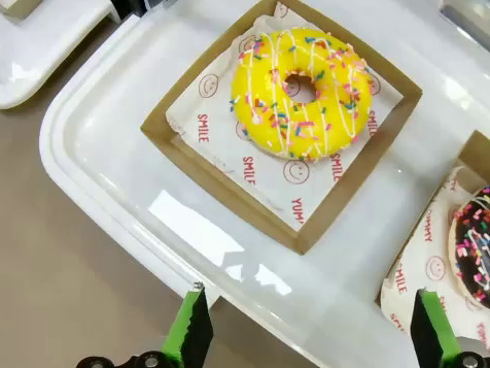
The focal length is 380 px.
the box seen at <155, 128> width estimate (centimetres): 13.6
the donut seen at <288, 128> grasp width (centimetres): 9.1
